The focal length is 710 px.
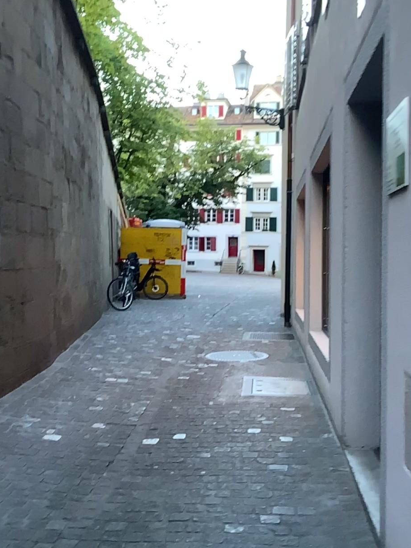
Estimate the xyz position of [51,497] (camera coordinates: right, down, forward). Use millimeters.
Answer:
(-754, 1091, 3535)

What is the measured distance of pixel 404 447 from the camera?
2.34 meters

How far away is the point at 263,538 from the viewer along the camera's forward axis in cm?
307

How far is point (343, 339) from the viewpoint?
453 centimetres

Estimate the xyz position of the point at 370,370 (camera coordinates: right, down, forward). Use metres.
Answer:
(0.96, 0.55, 4.15)

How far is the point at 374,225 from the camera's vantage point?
397 cm

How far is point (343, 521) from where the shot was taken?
3.23 m

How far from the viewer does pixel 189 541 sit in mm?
3052

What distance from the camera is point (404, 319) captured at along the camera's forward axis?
7.68 ft

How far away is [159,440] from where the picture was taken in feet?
14.7

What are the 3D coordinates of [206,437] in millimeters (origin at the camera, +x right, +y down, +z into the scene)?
(4, 1026, 4548)

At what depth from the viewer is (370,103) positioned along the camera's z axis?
3.67m
